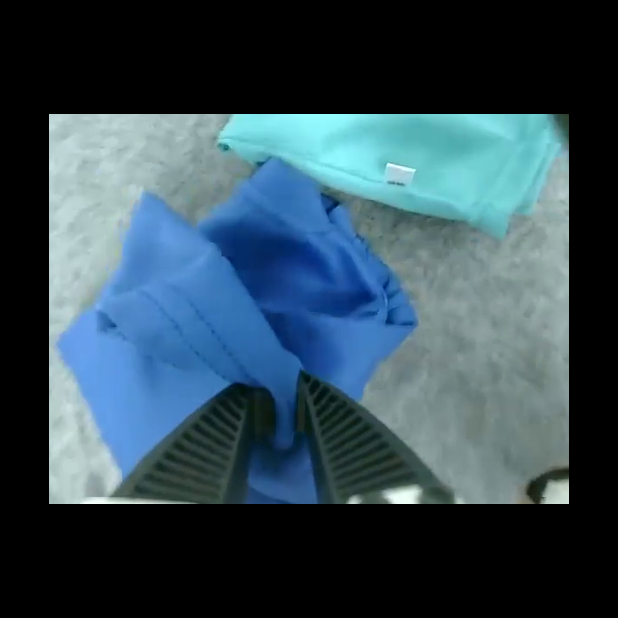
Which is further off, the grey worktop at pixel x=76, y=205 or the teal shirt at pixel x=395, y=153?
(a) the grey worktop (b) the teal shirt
(a)

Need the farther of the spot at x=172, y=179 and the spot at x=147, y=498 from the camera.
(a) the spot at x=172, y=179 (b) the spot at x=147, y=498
(a)

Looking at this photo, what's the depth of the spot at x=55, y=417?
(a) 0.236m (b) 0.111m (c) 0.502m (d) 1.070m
(a)

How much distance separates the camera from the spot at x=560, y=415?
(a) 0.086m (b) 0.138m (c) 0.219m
(c)

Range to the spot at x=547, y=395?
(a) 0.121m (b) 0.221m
(b)

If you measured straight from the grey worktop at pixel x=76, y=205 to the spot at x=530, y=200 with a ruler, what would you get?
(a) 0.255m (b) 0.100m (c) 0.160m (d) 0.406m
(a)

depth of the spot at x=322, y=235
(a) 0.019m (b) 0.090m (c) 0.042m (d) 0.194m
(d)

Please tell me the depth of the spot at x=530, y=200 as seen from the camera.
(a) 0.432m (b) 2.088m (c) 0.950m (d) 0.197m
(d)

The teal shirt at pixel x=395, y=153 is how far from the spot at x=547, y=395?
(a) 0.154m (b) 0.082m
(a)

